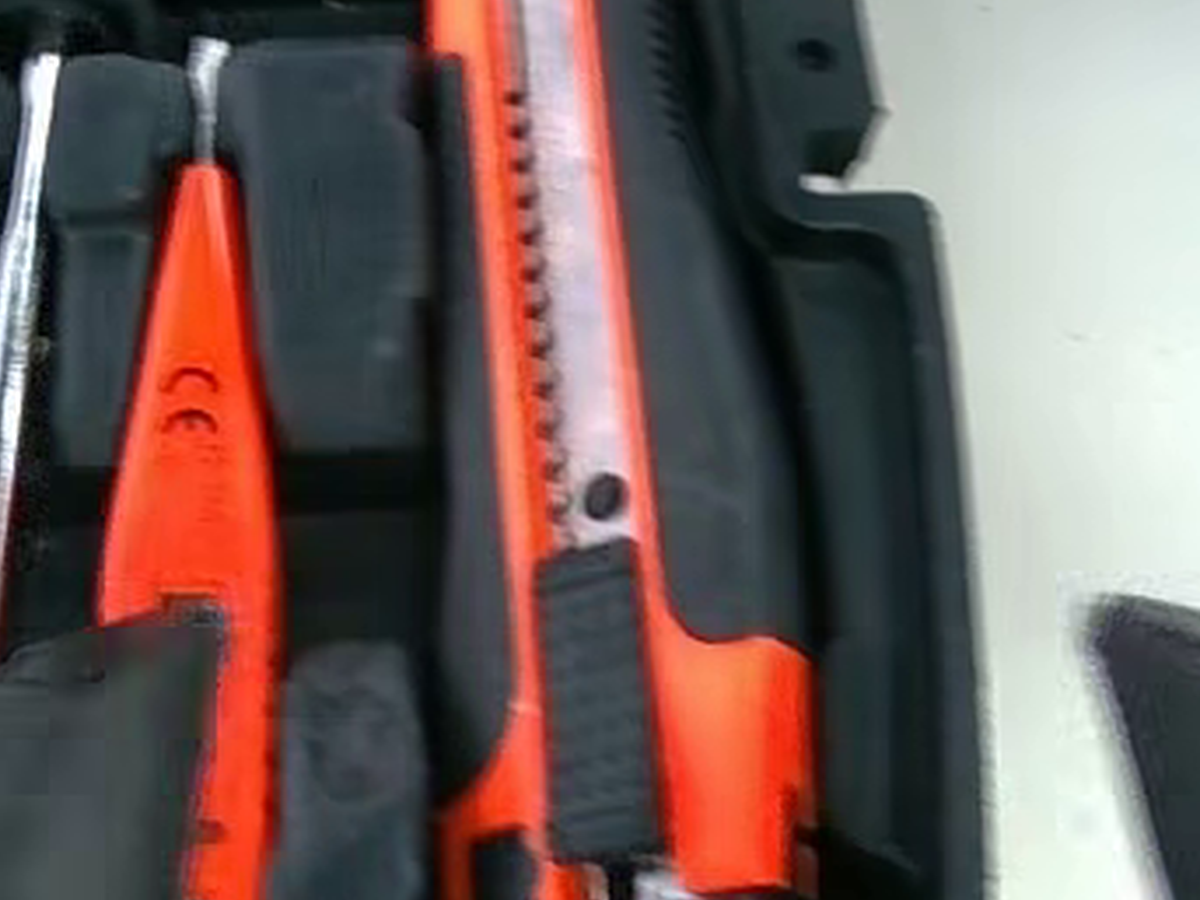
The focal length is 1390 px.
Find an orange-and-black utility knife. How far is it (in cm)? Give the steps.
Location: (617, 656)
Edge pixels: (449, 459), (788, 453)
Span in the image = √((788 − 449)² + (459 − 453)²) = 339 px
True span ≈ 3.5 cm
Depth = focal length × true span / span in the image = 1390 × 3.5 / 339 = 14.4 cm
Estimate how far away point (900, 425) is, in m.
0.144
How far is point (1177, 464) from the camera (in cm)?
17.0
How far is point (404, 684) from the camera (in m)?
0.139
